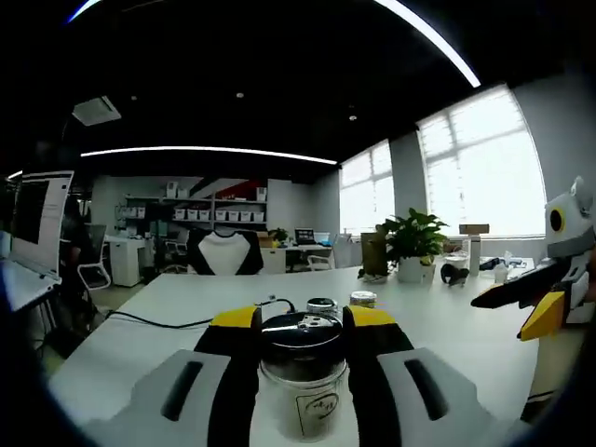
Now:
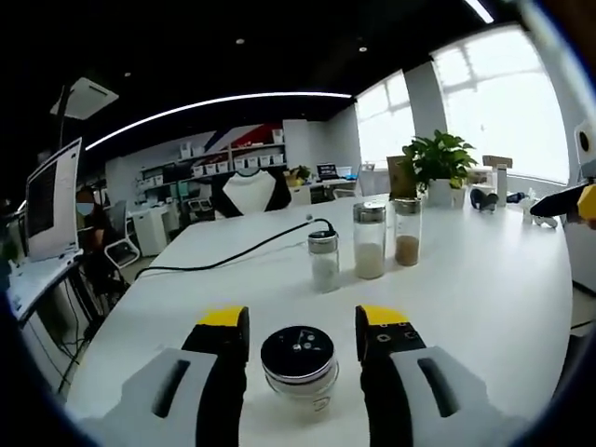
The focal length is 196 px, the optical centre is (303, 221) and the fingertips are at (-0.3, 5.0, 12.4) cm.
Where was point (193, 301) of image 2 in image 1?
[158, 355]
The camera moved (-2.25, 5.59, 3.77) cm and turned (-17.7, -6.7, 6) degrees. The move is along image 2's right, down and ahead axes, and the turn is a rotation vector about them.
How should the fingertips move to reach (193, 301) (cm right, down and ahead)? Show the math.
Same point in image 1: (158, 355)
Lens distortion: too large to triangulate
Estimated depth ≈ 27.7 cm
Right of the camera ≈ -19.0 cm
Down from the camera ≈ 13.7 cm
From the fingertips = (right, down, depth) - fingertips = (-19.0, 13.7, 27.7) - (-0.3, 5.0, 12.4) = (-18.7, 8.7, 15.3) cm
Is that point where the fingertips would close? no
